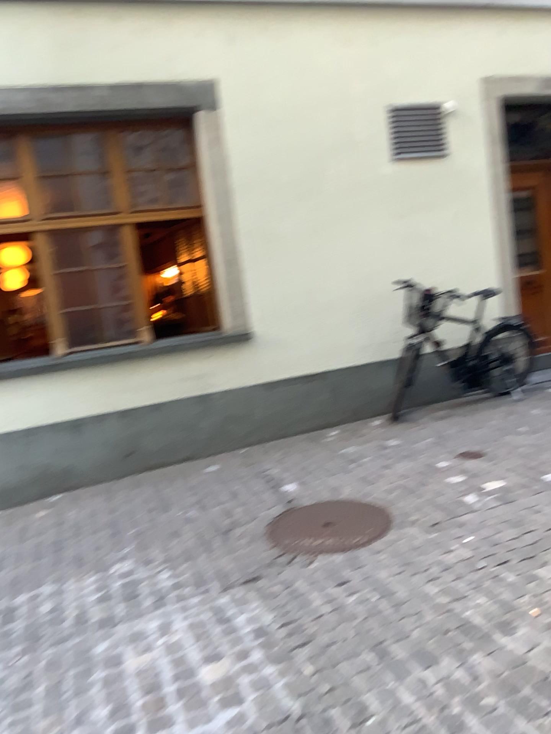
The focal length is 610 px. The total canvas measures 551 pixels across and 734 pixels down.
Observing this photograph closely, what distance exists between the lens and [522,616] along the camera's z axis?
2.24 metres

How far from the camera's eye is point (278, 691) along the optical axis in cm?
207

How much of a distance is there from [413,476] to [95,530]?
82.8 inches

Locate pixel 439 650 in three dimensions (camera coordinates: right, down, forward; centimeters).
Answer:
(58, 102, 213)

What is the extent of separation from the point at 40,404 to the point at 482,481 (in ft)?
10.8

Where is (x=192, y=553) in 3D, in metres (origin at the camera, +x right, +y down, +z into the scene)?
(-0.45, 1.08, 3.38)

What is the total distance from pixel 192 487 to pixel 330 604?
2095mm

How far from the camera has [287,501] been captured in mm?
3949

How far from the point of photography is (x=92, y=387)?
4902 mm

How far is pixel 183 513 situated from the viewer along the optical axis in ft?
13.1

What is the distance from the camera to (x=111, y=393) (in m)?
4.97

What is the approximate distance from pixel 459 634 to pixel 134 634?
1.34 meters

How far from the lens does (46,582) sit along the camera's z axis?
331cm

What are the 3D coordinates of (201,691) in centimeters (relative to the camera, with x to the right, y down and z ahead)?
(-26, 117, 214)

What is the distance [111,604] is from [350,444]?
8.34 ft

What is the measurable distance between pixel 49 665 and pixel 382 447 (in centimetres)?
293

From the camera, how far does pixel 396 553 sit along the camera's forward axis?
2980 mm

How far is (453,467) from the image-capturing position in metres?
4.08
